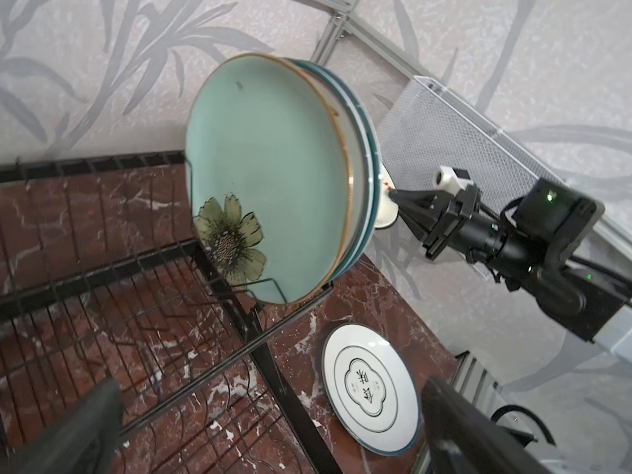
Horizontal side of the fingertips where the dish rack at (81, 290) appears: left
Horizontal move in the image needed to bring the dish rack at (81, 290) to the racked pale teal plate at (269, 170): right.
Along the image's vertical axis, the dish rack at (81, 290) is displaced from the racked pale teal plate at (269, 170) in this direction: down.
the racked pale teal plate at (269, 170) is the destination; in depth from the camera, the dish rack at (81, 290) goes closer
